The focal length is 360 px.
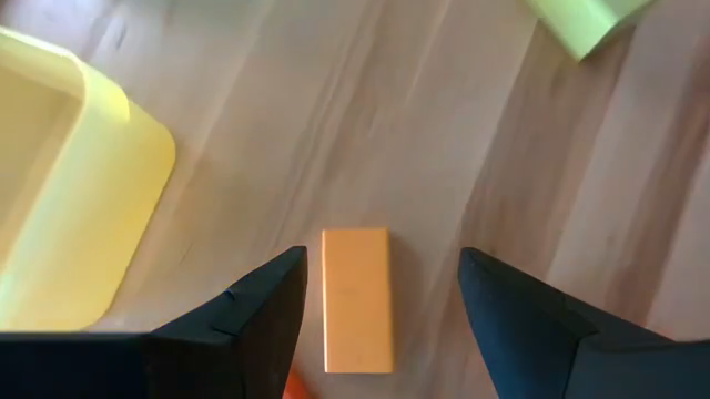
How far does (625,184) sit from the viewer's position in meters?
0.161

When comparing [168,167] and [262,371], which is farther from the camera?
[168,167]

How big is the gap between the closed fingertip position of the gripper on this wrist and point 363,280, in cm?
3.6

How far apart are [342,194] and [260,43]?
9.3 centimetres

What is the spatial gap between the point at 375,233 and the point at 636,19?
0.527 ft

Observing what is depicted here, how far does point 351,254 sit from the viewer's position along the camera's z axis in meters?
0.145

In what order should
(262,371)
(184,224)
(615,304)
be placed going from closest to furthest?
1. (262,371)
2. (615,304)
3. (184,224)

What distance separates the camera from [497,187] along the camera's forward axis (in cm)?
16.7

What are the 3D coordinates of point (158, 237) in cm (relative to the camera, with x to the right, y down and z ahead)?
(-10.1, 1.8, 18.1)

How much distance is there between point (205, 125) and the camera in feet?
0.614

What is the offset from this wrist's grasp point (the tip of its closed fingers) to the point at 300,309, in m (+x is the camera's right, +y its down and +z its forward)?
(-0.025, 0.009, -0.015)

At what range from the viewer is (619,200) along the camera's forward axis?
0.160 metres

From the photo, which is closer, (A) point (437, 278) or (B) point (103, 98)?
(B) point (103, 98)

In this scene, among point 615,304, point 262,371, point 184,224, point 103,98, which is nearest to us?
point 262,371

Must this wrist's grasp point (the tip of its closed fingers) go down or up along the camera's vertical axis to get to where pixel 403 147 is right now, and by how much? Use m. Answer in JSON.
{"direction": "up", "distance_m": 0.046}

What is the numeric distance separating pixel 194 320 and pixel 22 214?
0.198 metres

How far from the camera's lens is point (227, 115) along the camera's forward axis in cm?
18.6

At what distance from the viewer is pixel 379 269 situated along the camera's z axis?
14.3 centimetres

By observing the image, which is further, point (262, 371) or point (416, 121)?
point (416, 121)

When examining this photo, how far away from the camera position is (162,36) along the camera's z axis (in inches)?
7.77

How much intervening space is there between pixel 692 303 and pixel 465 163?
11.2 centimetres

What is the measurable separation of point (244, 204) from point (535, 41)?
164 mm

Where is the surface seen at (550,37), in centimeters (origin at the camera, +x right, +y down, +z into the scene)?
(9.4, -8.1, 17.4)

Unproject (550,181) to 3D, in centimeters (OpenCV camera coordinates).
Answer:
(8.9, -1.0, 16.4)

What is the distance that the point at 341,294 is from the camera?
14.3 cm

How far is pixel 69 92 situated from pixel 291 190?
0.451 ft

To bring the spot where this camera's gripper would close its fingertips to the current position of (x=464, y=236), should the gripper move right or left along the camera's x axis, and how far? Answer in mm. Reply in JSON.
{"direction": "right", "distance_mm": 39}
